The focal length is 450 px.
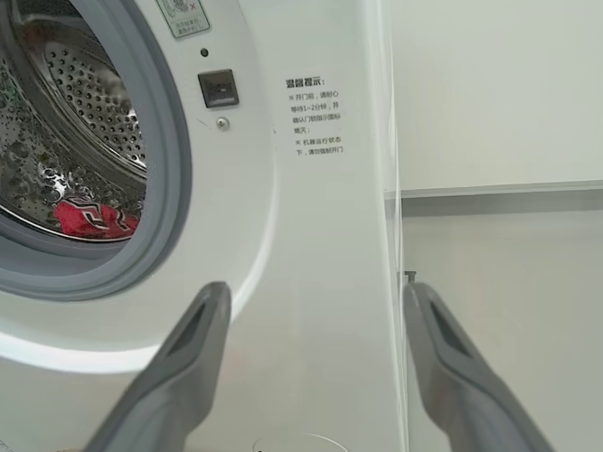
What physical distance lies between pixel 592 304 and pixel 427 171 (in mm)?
381

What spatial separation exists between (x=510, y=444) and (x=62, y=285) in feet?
1.32

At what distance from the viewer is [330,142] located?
0.27 meters

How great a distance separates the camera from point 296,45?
0.809 ft

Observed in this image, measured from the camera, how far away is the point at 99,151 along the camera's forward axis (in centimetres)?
71.1

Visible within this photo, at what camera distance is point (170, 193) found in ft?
1.05

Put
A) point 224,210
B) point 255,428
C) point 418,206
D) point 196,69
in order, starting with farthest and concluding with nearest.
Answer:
point 418,206 > point 255,428 > point 224,210 > point 196,69

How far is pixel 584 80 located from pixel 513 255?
30.9 cm

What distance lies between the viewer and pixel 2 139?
23.25 inches

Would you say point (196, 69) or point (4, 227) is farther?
point (4, 227)

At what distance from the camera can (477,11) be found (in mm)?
748

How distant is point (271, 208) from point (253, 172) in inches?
1.04

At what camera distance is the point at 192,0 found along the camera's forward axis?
260 mm

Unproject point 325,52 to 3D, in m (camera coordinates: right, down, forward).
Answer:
(0.012, -0.089, 0.247)

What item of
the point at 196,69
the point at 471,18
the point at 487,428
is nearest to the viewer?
the point at 487,428

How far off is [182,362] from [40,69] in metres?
0.72

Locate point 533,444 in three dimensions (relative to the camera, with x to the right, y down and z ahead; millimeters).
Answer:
(37, 34, 67)

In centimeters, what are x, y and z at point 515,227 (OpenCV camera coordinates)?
(43.1, 0.2, 90.9)

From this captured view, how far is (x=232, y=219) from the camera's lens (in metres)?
0.33

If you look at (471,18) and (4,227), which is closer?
(4,227)

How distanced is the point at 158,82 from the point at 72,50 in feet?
1.53

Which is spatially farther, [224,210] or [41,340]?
[41,340]

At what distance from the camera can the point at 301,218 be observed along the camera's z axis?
298 mm
